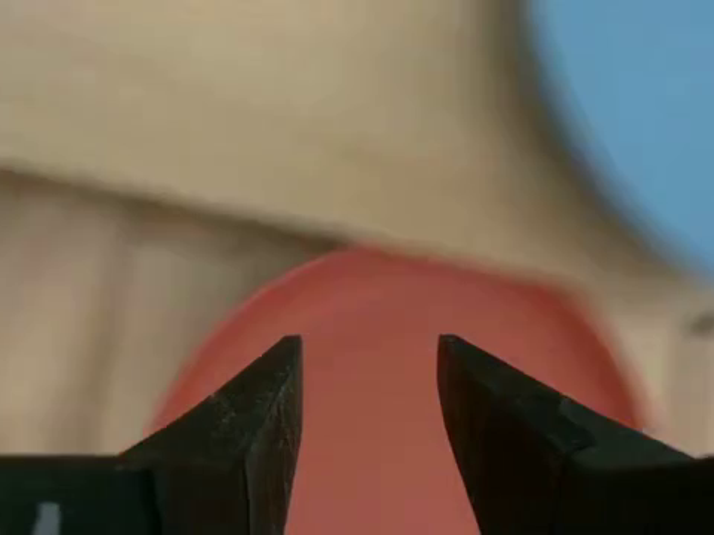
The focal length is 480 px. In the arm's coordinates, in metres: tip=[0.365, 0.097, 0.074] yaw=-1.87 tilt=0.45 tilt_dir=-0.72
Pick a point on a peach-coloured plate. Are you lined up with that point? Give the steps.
Peach-coloured plate: at (371, 303)
Going straight down, the gripper lands at: (318, 326)
Gap right in the image ≈ 0.020 m
Gap up in the image ≈ 0.009 m
Image right, in the arm's axes = (cos(yaw), sin(yaw)) = (cos(-1.87), sin(-1.87)) = (-0.295, -0.956)
Image up, in the arm's axes = (-sin(yaw), cos(yaw)) = (0.956, -0.295)
Move = gap right * image right + gap up * image up = 0.020 * (-0.295, -0.956) + 0.009 * (0.956, -0.295) = (0.003, -0.022) m
Goal = tip + move = (0.365, 0.097) + (0.003, -0.022) = (0.368, 0.075) m
Length of the move = sqrt(0.003^2 + (-0.022)^2) = 0.022 m
Lined up (within 0.02 m)? 0.022 >= 0.02, so no
